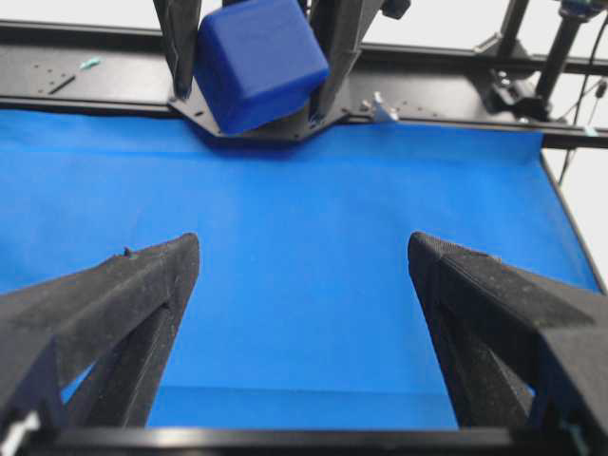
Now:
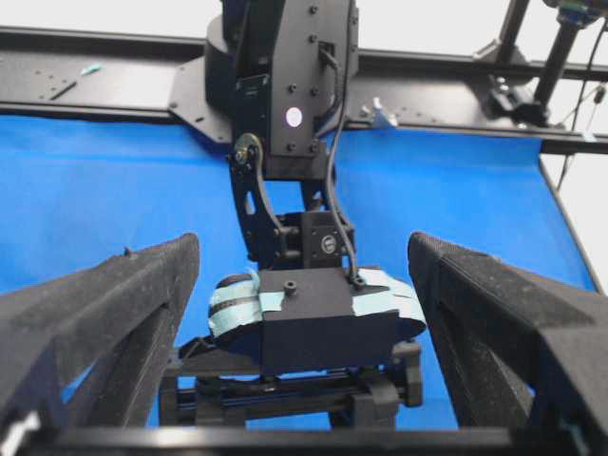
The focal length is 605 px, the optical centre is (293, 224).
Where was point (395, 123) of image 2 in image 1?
[396, 117]
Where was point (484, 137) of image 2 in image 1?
[485, 131]
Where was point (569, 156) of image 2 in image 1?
[570, 150]
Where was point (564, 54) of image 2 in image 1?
[566, 48]
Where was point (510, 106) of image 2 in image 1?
[512, 101]
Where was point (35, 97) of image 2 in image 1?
[34, 91]
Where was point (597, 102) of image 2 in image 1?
[598, 96]
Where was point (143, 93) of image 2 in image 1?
[143, 87]
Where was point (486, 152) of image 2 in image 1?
[487, 147]
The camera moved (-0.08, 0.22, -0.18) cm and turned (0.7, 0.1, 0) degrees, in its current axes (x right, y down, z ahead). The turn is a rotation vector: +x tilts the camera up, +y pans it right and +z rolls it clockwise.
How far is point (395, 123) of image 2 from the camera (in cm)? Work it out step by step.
In image 1: (396, 117)
Lens distortion: small
With the camera's turn undone = (396, 117) rotated by (-0.7, -0.1, 0) degrees = (395, 125)
Disparity in y = 125 - 123 = 2 px, too small to triangulate
Estimated depth ~ 66.5 cm
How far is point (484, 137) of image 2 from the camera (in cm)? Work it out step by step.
In image 1: (485, 131)
Lens distortion: small
With the camera's turn undone = (485, 131) rotated by (-0.7, -0.1, 0) degrees = (483, 139)
Disparity in y = 139 - 137 = 2 px, too small to triangulate
Estimated depth ~ 66.0 cm
